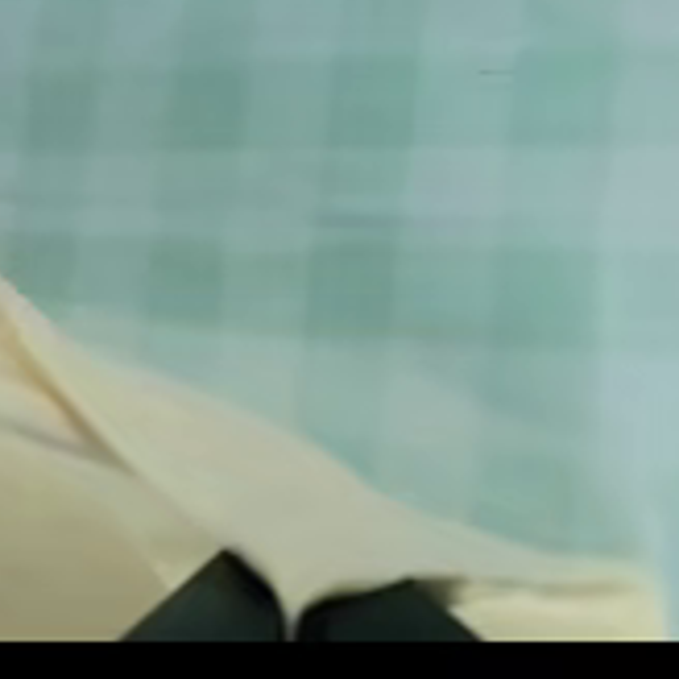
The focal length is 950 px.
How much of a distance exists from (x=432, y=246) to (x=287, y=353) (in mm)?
77

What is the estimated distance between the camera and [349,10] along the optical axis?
41.9 centimetres

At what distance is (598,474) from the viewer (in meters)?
0.365

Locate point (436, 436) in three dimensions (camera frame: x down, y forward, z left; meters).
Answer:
(0.040, 0.387, -0.039)

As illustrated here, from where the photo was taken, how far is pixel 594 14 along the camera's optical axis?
385mm

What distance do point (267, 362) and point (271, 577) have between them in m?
0.260

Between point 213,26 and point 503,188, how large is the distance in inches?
6.24

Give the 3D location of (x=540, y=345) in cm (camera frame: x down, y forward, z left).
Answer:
(0.2, 37.7, -7.9)

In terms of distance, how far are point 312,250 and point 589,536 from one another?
0.534 ft

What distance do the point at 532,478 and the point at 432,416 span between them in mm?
46

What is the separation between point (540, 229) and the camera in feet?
1.258

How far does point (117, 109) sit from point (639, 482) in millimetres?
288

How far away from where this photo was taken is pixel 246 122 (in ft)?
1.410

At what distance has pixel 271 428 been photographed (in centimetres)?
41.0

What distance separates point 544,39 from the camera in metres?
0.390

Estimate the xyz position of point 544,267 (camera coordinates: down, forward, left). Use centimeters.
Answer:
(-2.9, 38.1, -8.1)

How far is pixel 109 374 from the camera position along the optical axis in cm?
43.4

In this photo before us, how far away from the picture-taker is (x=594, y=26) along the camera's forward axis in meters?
0.385
